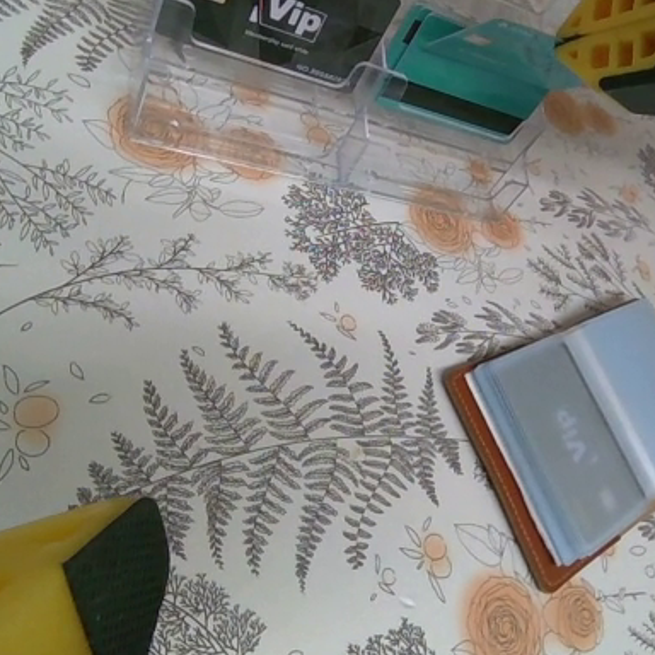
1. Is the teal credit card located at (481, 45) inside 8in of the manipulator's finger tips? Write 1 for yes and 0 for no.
0
